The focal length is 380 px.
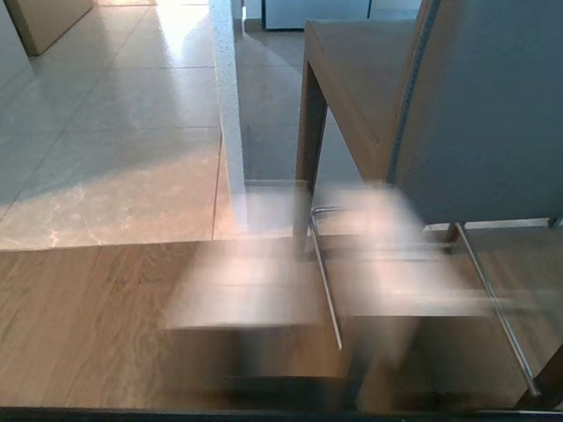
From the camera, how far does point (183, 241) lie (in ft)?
3.266

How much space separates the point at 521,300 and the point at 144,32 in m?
2.277

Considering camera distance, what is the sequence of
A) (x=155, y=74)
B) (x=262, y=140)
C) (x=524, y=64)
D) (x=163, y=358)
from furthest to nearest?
(x=155, y=74) → (x=262, y=140) → (x=163, y=358) → (x=524, y=64)

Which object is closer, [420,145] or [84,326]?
[420,145]

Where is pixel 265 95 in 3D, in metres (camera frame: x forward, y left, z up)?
(1.631, 0.069, 0.495)

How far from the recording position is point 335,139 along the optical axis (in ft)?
4.511

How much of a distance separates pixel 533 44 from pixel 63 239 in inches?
42.09

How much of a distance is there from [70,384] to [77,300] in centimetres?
19.4

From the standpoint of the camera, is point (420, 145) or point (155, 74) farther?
point (155, 74)

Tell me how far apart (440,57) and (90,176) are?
1200mm

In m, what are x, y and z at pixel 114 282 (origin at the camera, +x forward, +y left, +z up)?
(0.892, 0.395, -0.169)

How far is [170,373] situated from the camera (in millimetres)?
741

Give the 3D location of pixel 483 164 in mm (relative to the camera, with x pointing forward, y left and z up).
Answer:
(267, -142, 33)

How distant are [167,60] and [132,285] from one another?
54.41 inches

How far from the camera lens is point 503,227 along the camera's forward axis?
105.8cm

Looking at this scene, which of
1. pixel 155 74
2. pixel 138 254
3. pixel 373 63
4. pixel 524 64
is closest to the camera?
pixel 524 64

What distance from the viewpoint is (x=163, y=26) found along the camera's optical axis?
7.497 ft

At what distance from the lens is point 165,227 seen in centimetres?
103.1

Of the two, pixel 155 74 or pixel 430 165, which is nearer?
pixel 430 165

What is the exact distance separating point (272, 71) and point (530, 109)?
1.706 meters

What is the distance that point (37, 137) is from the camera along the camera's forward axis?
1.356 m

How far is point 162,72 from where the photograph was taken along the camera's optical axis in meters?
1.784

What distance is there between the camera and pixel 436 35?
0.685ft
